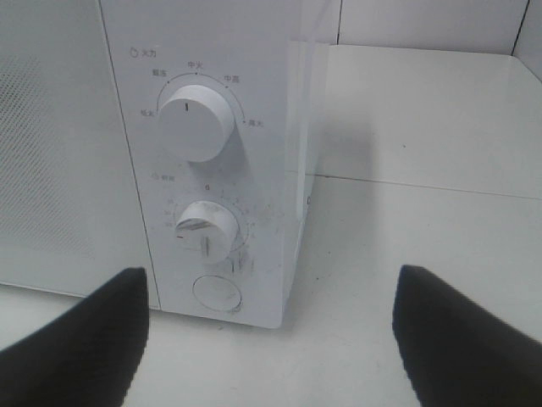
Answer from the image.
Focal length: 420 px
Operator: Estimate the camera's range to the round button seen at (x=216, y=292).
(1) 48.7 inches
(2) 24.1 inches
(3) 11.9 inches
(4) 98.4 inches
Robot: (3)
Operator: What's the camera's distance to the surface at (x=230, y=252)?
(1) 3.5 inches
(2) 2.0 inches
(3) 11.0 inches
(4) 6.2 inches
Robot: (3)
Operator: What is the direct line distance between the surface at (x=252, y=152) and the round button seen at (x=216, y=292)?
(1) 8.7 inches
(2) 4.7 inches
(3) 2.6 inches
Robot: (2)
